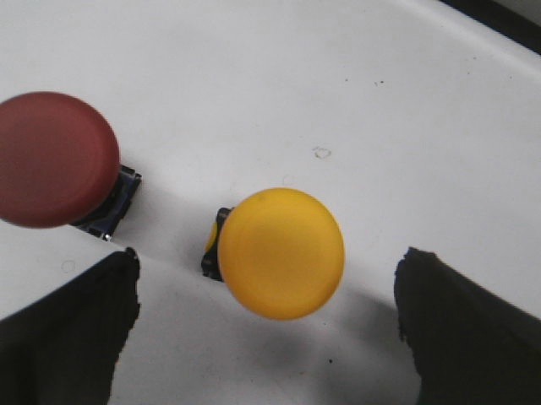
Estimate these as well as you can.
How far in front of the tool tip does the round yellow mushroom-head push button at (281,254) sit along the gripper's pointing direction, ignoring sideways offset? Approx. 1 cm.
